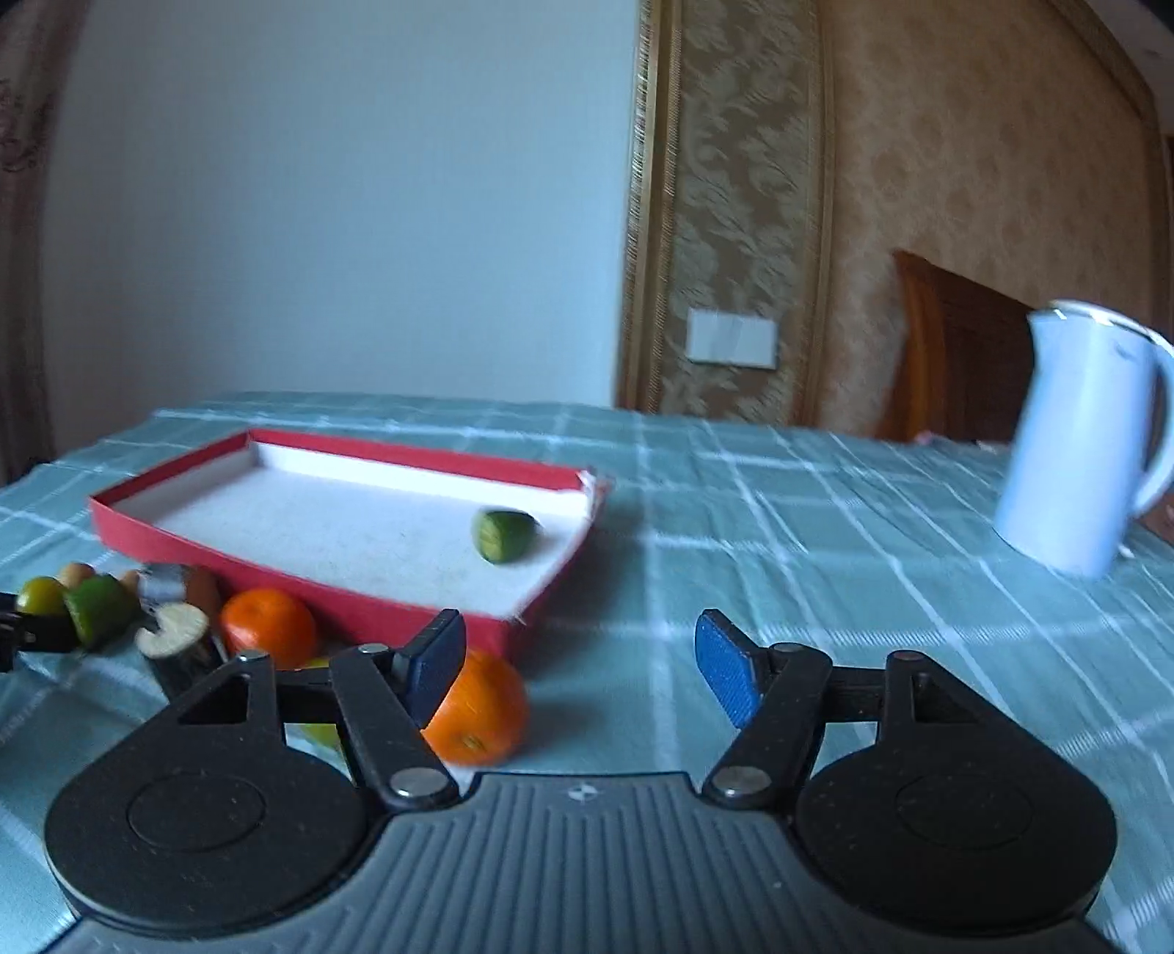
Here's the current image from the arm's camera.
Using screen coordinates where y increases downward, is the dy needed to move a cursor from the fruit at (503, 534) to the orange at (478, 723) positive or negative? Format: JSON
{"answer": "positive"}
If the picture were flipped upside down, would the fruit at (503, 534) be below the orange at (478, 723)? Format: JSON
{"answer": "yes"}
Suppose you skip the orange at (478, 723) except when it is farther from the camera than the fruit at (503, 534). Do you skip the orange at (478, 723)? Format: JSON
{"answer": "yes"}
